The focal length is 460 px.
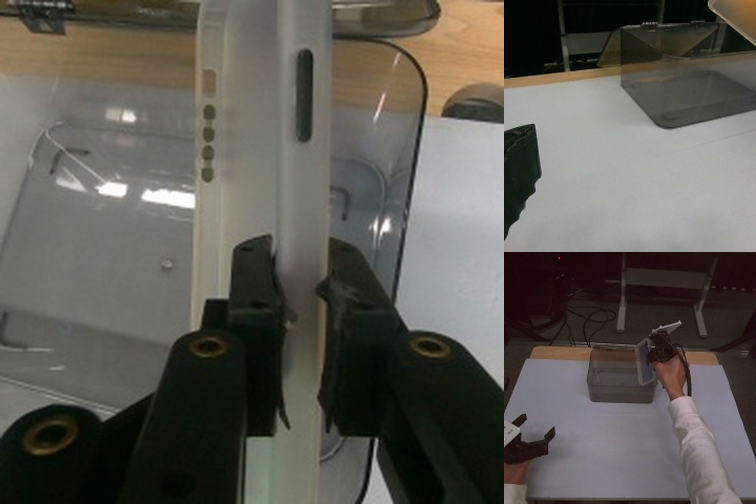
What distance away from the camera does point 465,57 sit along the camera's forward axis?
28.8cm

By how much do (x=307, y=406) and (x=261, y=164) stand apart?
84mm

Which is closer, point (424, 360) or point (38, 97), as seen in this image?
point (424, 360)

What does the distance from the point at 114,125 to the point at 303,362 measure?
24.6 centimetres

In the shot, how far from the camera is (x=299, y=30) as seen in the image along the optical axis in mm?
85

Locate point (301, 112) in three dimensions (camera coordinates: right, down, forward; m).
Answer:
(0.009, -0.026, 0.086)

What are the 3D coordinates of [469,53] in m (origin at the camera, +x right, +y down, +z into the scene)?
(0.137, -0.126, 0.288)

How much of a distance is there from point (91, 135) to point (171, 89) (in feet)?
0.195

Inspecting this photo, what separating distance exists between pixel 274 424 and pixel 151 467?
36 mm

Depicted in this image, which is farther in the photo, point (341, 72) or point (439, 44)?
point (439, 44)

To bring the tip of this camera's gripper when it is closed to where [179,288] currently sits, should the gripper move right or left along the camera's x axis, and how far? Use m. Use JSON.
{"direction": "left", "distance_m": 0.049}

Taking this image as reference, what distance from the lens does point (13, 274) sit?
278mm

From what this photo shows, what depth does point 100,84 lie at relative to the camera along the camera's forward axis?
0.986 feet

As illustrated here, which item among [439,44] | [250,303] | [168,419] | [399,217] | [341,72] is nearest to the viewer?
[168,419]

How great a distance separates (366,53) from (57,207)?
20.4cm

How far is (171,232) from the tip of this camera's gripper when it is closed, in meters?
0.166

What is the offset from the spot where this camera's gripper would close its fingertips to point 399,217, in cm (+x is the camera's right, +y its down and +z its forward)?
(4.3, -1.8, 4.3)

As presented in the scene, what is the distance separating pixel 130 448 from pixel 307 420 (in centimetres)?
4.0

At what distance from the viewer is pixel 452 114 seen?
27.9 cm

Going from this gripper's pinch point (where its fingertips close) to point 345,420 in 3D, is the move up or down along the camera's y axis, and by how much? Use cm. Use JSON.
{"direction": "down", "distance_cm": 2.3}

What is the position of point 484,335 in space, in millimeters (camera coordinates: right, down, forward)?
(116, 42, 230)

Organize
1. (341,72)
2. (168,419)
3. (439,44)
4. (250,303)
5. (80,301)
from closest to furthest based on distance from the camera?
(168,419) < (250,303) < (341,72) < (80,301) < (439,44)

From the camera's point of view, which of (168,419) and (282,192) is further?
(282,192)

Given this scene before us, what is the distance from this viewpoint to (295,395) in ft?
0.300

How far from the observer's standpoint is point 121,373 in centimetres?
25.3

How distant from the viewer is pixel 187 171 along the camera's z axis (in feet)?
0.904

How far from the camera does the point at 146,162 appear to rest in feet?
0.924
